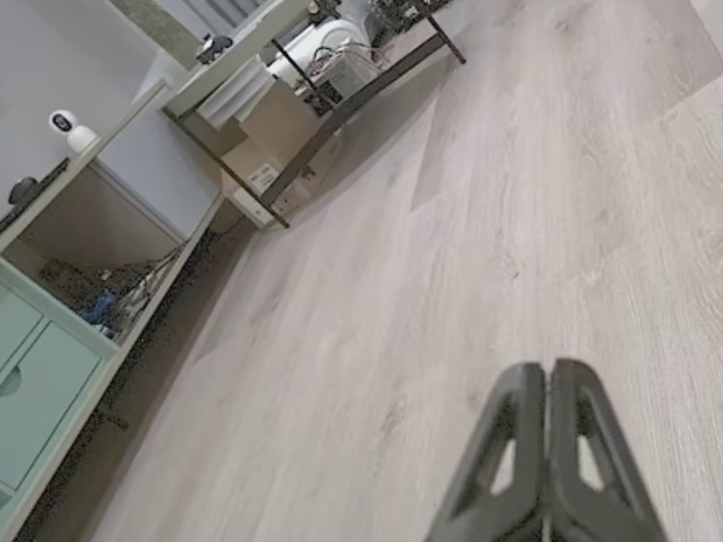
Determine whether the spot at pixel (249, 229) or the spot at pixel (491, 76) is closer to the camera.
The spot at pixel (491, 76).
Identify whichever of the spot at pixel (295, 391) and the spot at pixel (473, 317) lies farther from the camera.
The spot at pixel (295, 391).
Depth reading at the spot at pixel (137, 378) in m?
2.47 m.
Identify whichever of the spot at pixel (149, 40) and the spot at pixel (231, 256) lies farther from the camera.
The spot at pixel (149, 40).
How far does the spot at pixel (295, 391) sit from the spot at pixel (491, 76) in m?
0.98 m.
